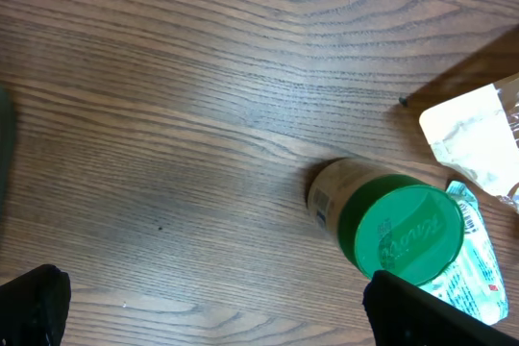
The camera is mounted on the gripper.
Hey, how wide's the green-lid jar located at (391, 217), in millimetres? 63
